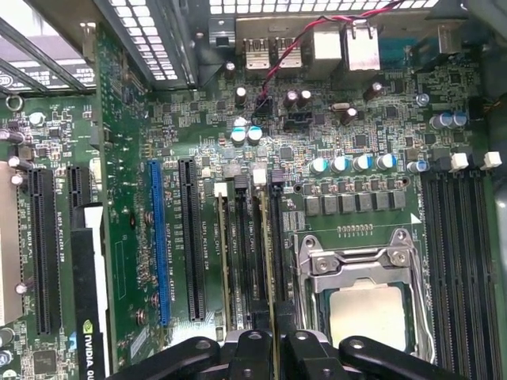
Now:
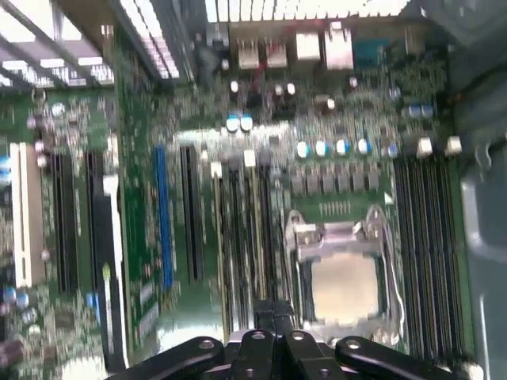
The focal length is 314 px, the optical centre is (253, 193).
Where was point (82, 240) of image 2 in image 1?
[65, 269]
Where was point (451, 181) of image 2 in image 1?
[486, 198]
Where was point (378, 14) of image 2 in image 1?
[409, 6]
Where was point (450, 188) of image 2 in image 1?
[485, 206]
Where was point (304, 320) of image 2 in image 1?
hidden
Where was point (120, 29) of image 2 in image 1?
[104, 25]
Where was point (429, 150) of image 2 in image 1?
[465, 165]
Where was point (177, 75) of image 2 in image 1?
[174, 78]
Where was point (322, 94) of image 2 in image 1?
[341, 100]
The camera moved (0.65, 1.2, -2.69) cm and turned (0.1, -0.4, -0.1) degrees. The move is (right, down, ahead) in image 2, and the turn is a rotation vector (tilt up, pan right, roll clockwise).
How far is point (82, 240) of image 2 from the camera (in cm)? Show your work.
In image 1: (65, 269)
Lens distortion: small
Corrected for the turn = (65, 269) rotated by (-0.1, 0.4, 0.1) degrees = (68, 269)
Shift in y = 269 − 240 = 29 px
Pixels from centre = 269 − 193 = 76 px
Depth = (focal length × move down − pixels from centre × move ahead) ÷ shift = (314 × 1.2 − 76 × (-2.69)) ÷ 29 = (376.8 − (-204.44)) ÷ 29 = 581.24 ÷ 29 = 20.0 cm
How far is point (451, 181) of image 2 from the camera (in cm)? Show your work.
In image 1: (486, 198)
Lens distortion: small
Corrected for the turn = (486, 198) rotated by (-0.1, 0.4, 0.1) degrees = (489, 199)
Shift in x = 489 − 451 = 38 px
Pixels from centre = 489 − 253 = 236 px
Depth = (focal length × move right − pixels from centre × move ahead) ÷ shift = (314 × 0.65 − 236 × (-2.69)) ÷ 38 = (204.1 − (-634.84)) ÷ 38 = 838.94 ÷ 38 = 22.1 cm
